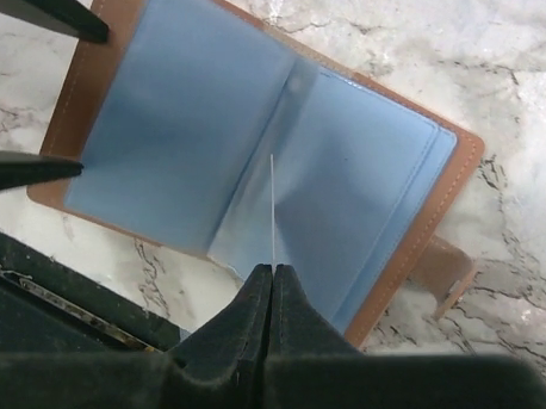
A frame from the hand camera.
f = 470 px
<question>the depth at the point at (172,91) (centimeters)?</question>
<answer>Approx. 17 cm.</answer>
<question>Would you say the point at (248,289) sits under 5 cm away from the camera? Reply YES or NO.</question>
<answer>NO.</answer>
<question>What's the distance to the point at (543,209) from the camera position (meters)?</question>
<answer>Approx. 0.17 m.</answer>
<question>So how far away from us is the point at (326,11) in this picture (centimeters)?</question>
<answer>Approx. 19 cm.</answer>
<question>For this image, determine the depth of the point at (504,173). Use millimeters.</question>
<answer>Approx. 176 mm.</answer>
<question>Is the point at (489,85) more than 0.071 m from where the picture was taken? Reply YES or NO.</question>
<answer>YES.</answer>
